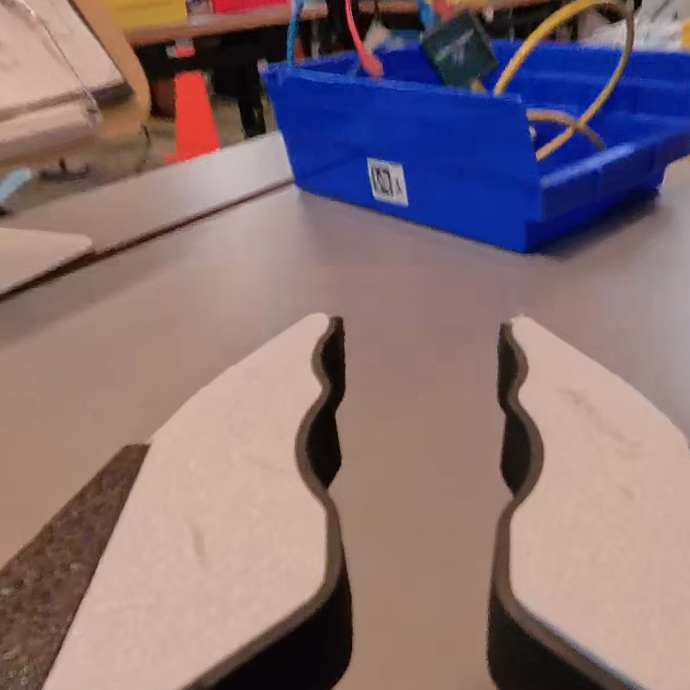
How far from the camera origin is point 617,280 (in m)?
0.399

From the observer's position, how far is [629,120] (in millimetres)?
541

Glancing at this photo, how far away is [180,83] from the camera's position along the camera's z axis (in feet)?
12.005

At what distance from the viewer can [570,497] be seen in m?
0.080

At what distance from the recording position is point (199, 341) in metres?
0.391

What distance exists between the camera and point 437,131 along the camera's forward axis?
45.3 centimetres

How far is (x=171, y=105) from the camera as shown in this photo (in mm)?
4997

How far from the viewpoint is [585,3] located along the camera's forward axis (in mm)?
524

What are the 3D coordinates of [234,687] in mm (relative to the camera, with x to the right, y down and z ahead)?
(-10, 33, 64)

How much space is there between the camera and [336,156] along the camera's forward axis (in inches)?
22.04

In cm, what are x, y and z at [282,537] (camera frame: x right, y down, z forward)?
(-0.7, 2.3, 7.9)
